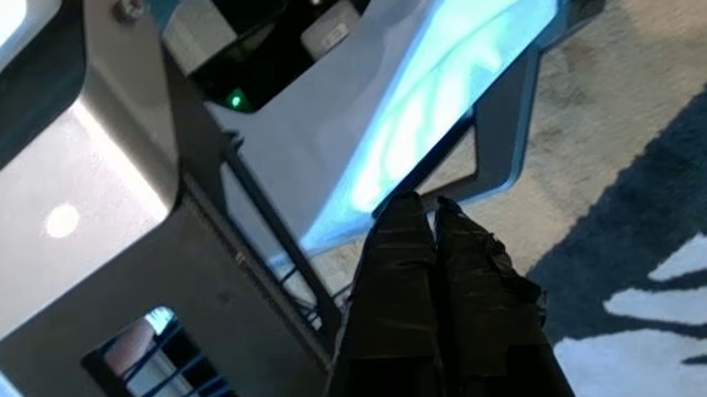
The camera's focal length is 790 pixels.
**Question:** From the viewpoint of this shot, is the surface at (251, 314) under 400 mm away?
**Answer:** yes

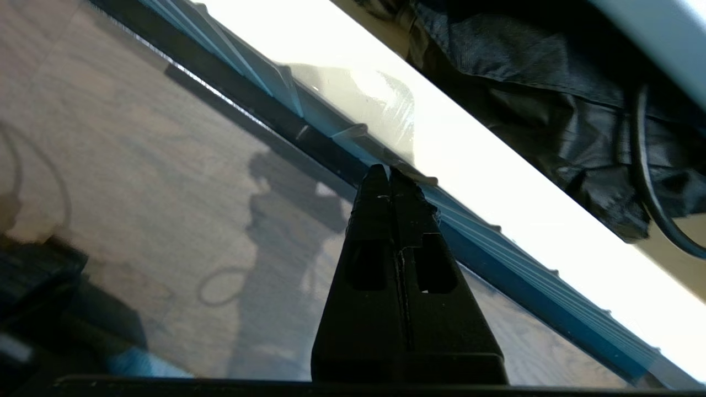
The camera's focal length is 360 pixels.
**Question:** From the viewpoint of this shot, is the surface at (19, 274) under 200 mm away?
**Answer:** no

